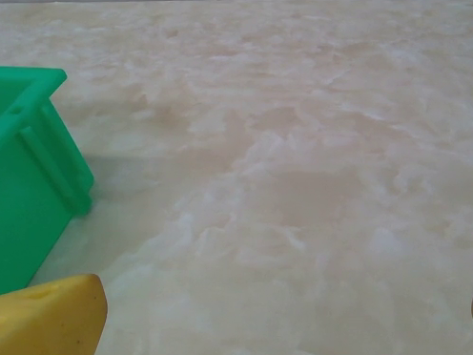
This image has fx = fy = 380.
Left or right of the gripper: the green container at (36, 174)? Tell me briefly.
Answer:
From what I can see, left.
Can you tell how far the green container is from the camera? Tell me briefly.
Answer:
Depth: 18.3 centimeters.
